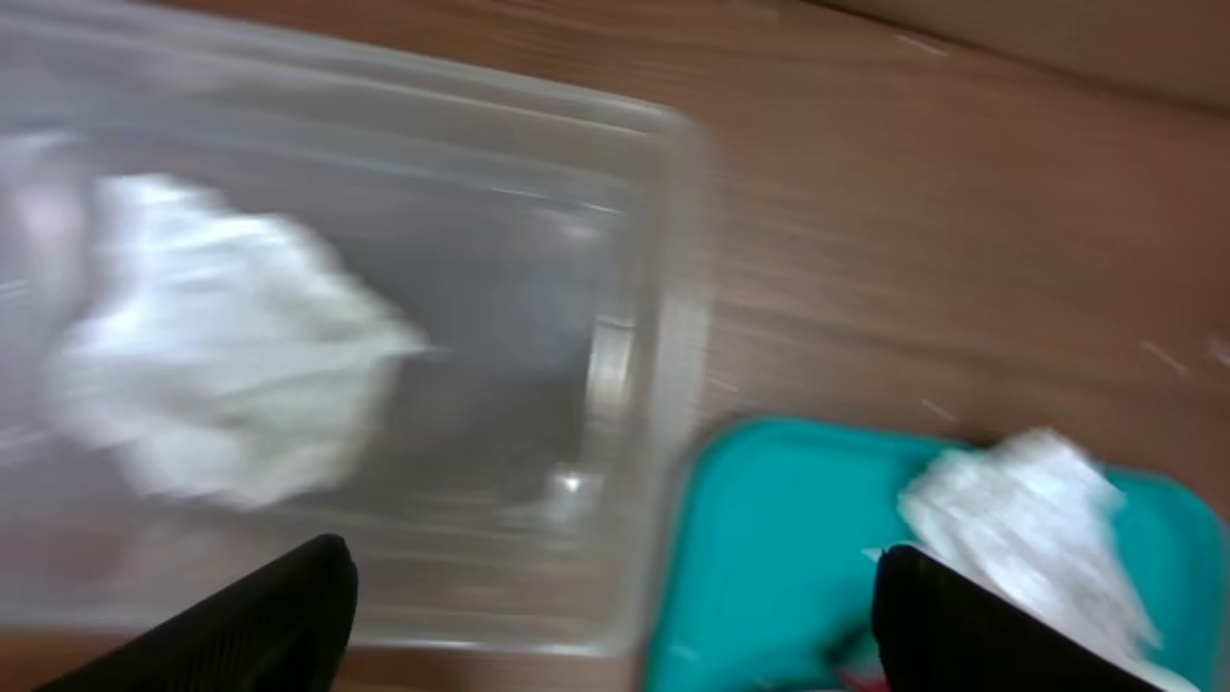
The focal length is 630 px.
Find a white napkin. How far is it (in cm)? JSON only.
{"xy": [223, 368], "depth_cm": 26.3}
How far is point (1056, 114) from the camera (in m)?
0.35
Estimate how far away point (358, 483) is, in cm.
29.4
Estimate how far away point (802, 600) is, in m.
0.32
